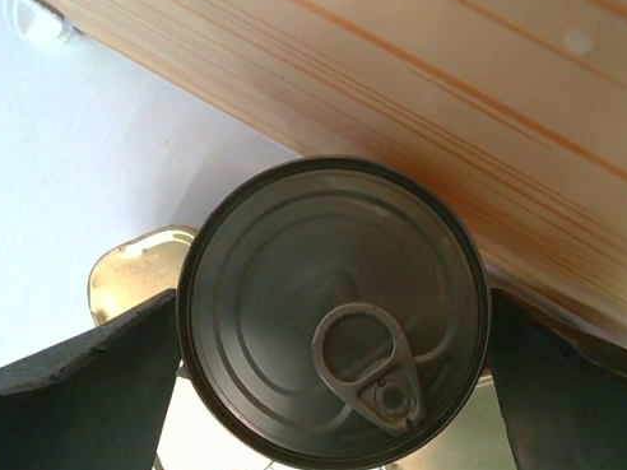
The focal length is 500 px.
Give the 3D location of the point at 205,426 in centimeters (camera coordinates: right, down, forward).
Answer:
(-3.9, 6.9, 17.9)

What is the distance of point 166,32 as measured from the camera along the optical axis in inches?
5.51

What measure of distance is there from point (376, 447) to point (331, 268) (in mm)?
44

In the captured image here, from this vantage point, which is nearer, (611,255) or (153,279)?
(611,255)

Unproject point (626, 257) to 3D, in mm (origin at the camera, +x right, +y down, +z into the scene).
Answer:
(65, 5, 100)

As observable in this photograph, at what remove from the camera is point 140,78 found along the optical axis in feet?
0.79

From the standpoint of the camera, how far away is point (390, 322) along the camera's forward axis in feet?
0.38

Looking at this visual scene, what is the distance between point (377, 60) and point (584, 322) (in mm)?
159

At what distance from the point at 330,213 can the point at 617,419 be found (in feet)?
0.24

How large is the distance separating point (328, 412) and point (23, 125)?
215mm

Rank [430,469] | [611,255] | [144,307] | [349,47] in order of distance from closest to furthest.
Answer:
[349,47] < [611,255] < [144,307] < [430,469]

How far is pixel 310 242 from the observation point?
122 mm

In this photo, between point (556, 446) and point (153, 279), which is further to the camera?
point (153, 279)

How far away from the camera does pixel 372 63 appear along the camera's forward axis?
80 mm

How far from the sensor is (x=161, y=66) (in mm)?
196

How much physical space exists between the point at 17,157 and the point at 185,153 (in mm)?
84

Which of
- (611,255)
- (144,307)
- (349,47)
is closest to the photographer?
(349,47)

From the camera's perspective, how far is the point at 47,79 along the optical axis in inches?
9.71

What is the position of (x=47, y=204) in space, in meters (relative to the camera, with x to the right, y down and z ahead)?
(-0.127, -0.015, 0.243)

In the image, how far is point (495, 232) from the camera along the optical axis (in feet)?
0.47

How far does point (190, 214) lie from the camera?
23.4cm

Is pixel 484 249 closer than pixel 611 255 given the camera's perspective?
No
